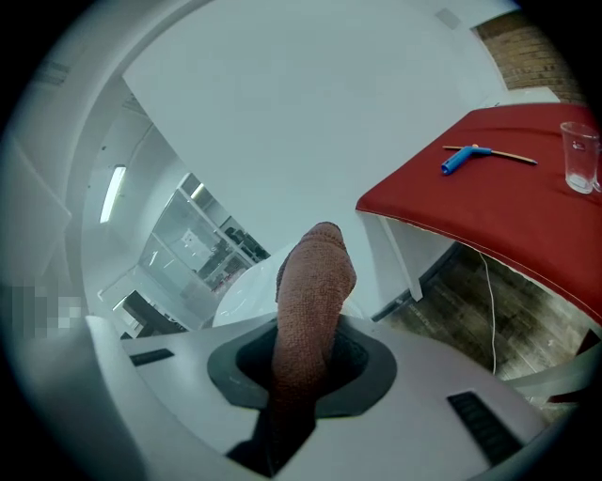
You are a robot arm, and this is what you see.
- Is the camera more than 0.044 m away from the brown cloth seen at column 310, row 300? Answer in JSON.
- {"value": true}
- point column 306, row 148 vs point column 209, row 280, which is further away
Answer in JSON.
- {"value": "point column 209, row 280"}
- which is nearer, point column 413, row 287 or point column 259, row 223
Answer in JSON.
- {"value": "point column 259, row 223"}
